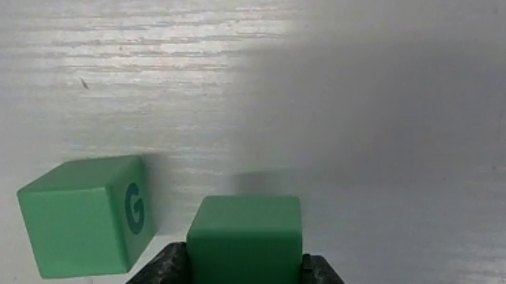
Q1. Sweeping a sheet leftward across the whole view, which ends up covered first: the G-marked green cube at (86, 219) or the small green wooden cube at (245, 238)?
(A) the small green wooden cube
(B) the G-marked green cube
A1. A

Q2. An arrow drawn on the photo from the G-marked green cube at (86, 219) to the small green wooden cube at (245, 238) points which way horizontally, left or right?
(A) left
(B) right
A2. B

